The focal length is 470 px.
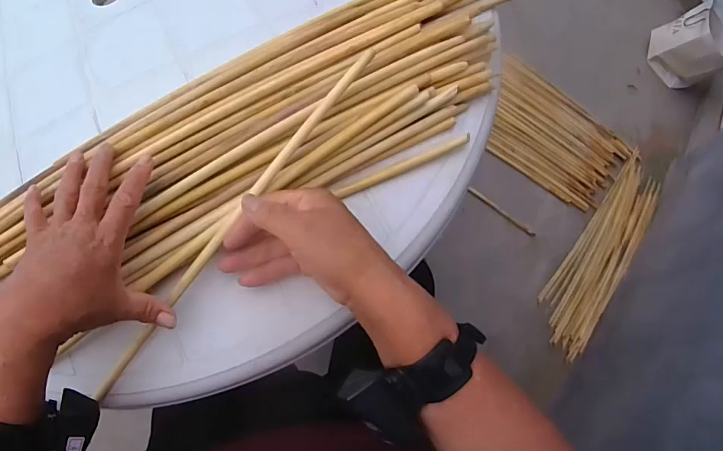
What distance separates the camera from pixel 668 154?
4.536ft

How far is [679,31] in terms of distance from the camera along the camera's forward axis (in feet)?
4.231

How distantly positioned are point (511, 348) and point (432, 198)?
0.873 meters

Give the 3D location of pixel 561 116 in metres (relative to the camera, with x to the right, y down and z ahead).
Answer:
(0.615, -0.323, 1.313)

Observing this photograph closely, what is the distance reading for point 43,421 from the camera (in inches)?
9.56

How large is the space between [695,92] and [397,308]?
1793 millimetres

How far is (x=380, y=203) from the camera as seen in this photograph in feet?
1.334

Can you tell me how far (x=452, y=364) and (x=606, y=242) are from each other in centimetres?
112.4

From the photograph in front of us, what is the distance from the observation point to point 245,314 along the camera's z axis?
0.376 meters

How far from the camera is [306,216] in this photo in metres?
0.318

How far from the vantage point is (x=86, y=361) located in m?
0.349

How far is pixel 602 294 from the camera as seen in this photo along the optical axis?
3.916 feet

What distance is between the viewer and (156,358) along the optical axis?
1.158 feet

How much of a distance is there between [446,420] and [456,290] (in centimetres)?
90.9

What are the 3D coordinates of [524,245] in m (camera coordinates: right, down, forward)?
(0.444, 0.055, 1.220)

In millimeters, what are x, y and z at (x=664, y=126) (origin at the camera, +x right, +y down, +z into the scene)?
(1118, -341, 1424)
